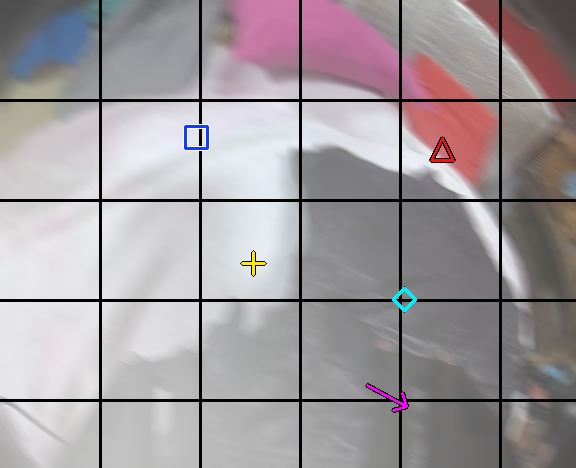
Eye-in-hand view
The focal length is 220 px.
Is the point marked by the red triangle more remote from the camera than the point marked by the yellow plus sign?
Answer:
yep
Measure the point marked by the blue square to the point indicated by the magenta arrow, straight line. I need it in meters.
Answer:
0.262 meters
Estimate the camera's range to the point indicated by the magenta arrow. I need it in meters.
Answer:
0.045 meters
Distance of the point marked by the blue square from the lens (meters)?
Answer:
0.201 meters
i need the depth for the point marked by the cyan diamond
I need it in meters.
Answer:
0.126 meters
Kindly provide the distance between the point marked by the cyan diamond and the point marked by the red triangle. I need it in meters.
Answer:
0.624 meters
